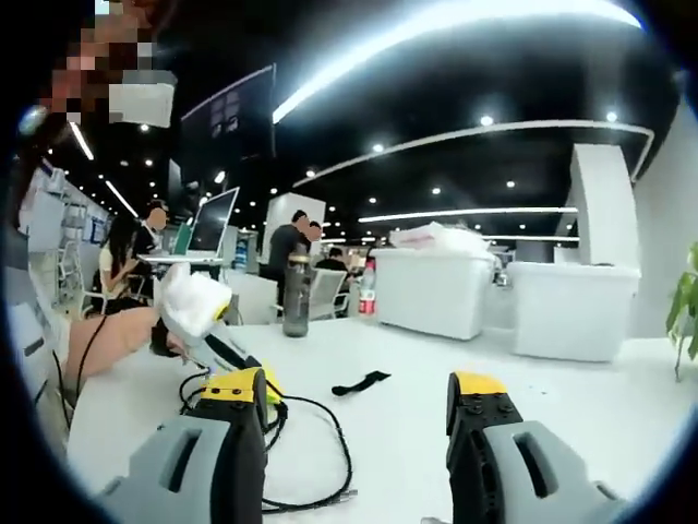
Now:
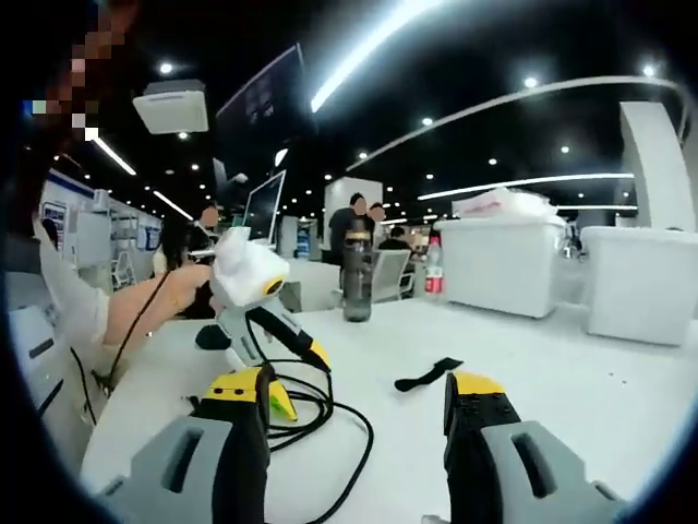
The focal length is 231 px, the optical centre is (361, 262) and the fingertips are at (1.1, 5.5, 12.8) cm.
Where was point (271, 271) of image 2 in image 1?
[218, 301]
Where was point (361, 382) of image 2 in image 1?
[303, 387]
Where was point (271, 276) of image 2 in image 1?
[218, 306]
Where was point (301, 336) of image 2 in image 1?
[249, 361]
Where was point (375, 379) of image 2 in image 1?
[315, 386]
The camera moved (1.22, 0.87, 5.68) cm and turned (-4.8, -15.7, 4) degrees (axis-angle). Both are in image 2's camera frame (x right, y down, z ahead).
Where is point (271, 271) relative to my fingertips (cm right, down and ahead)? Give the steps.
In image 1: (218, 301)
Lens distortion: too large to triangulate
Depth by eye: about 22.6 cm
Right of the camera: about -9.3 cm
Down from the camera: about 0.9 cm
From the fingertips = (right, down, depth) - fingertips = (-9.3, 0.9, 22.6) - (1.1, 5.5, 12.8) = (-10.4, -4.6, 9.8) cm
Between the fingers? no
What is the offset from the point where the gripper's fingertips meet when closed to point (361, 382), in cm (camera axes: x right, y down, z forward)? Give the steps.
In image 1: (303, 387)
Lens distortion: too large to triangulate
Depth by eye: about 28.0 cm
Right of the camera: about 0.0 cm
Down from the camera: about 16.1 cm
From the fingertips = (right, down, depth) - fingertips = (0.0, 16.1, 28.0) - (1.1, 5.5, 12.8) = (-1.1, 10.6, 15.2) cm
Between the fingers? no
